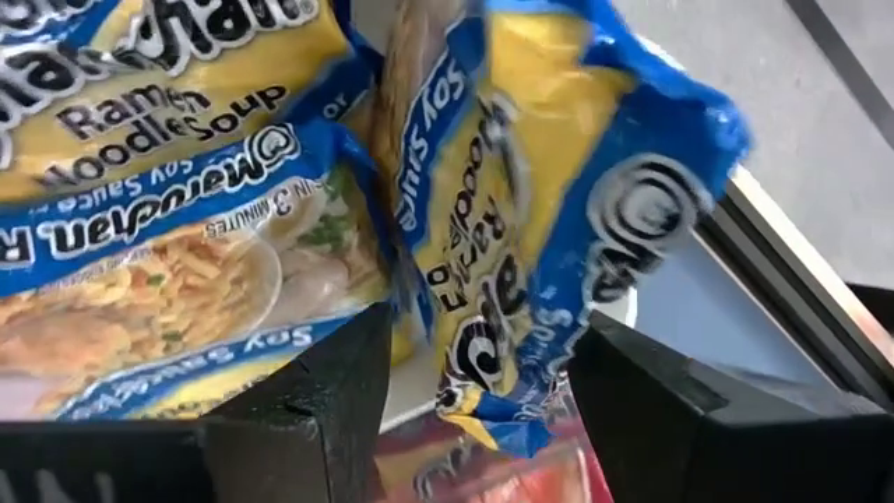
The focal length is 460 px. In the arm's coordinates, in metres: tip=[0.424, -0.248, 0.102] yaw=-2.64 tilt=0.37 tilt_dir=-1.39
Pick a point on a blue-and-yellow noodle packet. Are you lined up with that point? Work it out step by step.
Blue-and-yellow noodle packet: pixel (524, 238)
Going straight down, the gripper lands at: (489, 325)
Error right in the picture ≈ -0.003 m
Error up in the picture ≈ 0.020 m
Picture right, in the arm's axes = (cos(yaw), sin(yaw)) = (cos(-2.64), sin(-2.64)) = (-0.877, -0.481)
Picture up, in the arm's axes = (-sin(yaw), cos(yaw)) = (0.481, -0.877)
Move = error right × picture right + error up × picture up = -0.003 × (-0.877, -0.481) + 0.020 × (0.481, -0.877) = (0.012, -0.016) m
New position = tip + move = (0.424, -0.248) + (0.012, -0.016) = (0.436, -0.264) m
Distance to move = √(0.012² + (-0.016)²) = 0.02000 m
Lined up (within 0.02 m)? 0.02000 ≥ 0.02, so no
